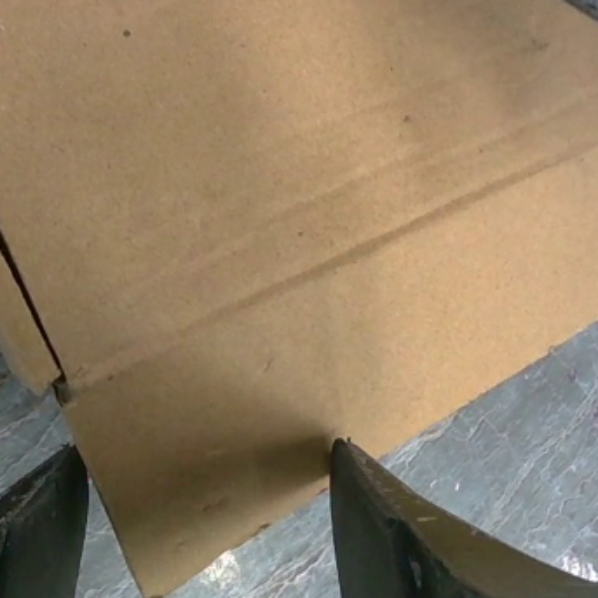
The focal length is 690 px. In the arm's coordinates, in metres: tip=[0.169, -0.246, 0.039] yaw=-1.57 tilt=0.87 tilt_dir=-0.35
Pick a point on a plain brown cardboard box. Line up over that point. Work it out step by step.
Plain brown cardboard box: at (278, 204)
Where the gripper would land: (205, 465)
Error right in the image: about 0.006 m
Error up in the image: about 0.053 m
Image right, in the arm's axes = (cos(yaw), sin(yaw)) = (cos(-1.57), sin(-1.57)) = (0.001, -1.000)
Image up, in the arm's axes = (-sin(yaw), cos(yaw)) = (1.000, 0.001)
Move = error right * image right + error up * image up = 0.006 * (0.001, -1.000) + 0.053 * (1.000, 0.001) = (0.053, -0.006) m
Goal = tip + move = (0.169, -0.246) + (0.053, -0.006) = (0.222, -0.252) m
Distance to move = sqrt(0.053^2 + (-0.006)^2) = 0.053 m
Already lined up (within 0.02 m)? 0.053 >= 0.02, so no
